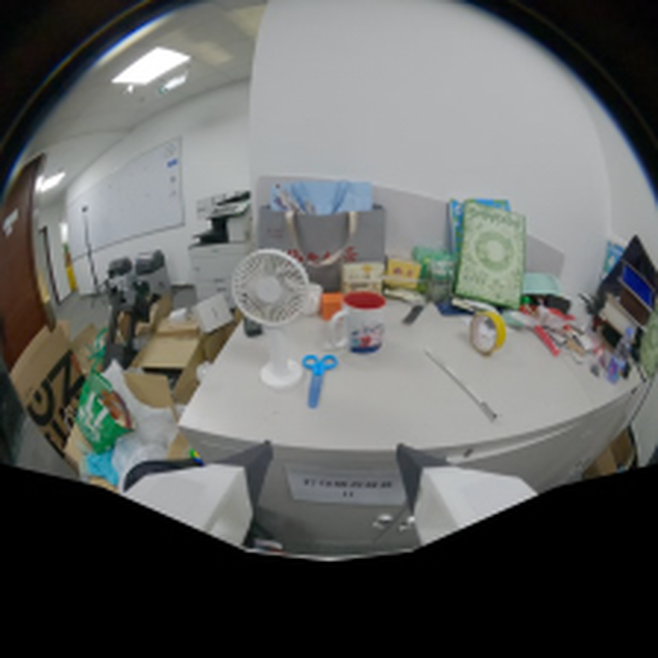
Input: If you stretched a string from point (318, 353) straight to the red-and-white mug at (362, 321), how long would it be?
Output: about 4.2 inches
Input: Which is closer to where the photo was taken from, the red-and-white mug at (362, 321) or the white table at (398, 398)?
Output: the white table
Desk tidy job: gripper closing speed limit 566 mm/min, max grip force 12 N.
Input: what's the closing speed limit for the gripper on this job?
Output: The gripper closing speed limit is 566 mm/min.
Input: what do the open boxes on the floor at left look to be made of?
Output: Brown cardboard
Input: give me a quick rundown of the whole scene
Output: It's an office with a cluttered pale desk against a partition, holding a small fan, a mug, scissors, a roll of tape and a grey bag, with lots of small items toward the right. On the left there are cardboard boxes and bags on the floor, with a printer and a whiteboard further back.
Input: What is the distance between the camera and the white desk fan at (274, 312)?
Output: about 14.2 inches
